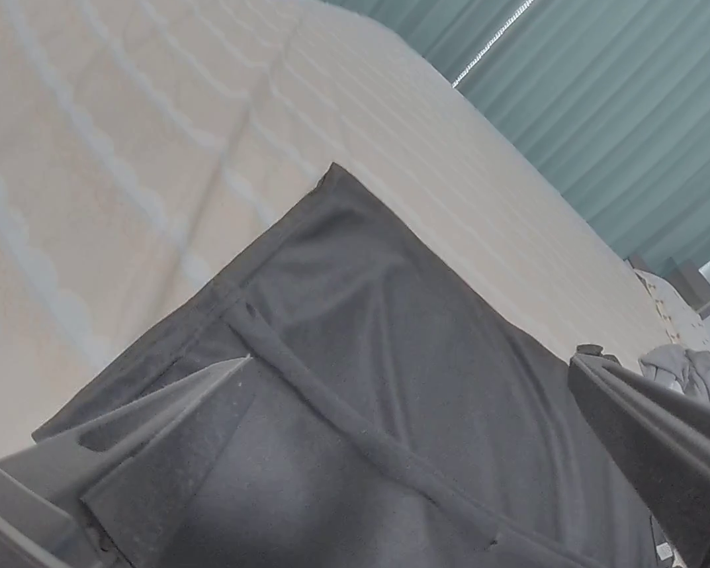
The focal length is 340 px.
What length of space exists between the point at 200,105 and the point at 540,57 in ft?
5.184

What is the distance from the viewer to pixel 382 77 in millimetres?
630

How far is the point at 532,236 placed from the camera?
2.032 feet

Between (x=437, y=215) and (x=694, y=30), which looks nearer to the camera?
(x=437, y=215)

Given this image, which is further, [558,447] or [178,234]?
[558,447]

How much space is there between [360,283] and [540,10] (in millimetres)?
1631

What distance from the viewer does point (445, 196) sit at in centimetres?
47.0

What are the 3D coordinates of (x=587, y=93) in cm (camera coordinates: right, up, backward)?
(106.1, 83.4, -117.4)

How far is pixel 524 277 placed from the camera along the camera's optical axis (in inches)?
18.72

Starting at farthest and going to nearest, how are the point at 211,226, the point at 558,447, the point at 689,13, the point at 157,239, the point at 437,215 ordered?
the point at 689,13
the point at 437,215
the point at 558,447
the point at 211,226
the point at 157,239

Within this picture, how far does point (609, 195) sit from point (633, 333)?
3.538 ft

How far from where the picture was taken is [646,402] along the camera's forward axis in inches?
2.37

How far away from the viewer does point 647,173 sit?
125.2 centimetres

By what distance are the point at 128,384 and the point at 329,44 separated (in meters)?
0.647

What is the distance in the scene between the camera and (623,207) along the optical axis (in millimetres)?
1397

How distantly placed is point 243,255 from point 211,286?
34 mm

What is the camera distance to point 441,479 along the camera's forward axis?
0.715 feet

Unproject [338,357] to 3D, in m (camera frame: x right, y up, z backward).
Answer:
(-0.011, -0.047, -0.226)

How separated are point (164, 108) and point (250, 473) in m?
0.266

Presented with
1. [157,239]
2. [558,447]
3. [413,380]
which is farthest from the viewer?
[558,447]

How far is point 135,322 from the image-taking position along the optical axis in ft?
0.548

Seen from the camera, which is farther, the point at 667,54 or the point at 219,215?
the point at 667,54

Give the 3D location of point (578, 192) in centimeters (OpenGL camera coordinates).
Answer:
(111.9, 41.7, -145.0)
